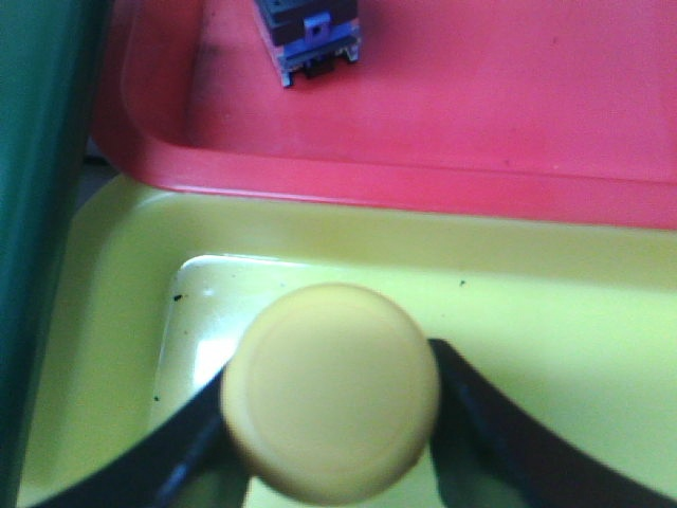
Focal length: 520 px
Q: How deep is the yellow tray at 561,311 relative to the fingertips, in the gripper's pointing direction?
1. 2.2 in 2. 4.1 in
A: 1
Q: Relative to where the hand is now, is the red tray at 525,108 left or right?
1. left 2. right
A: 2
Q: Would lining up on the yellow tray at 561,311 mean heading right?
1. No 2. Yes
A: 2
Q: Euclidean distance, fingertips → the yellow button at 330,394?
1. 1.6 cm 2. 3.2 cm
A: 2
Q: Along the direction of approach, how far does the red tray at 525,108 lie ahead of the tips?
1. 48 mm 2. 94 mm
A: 2
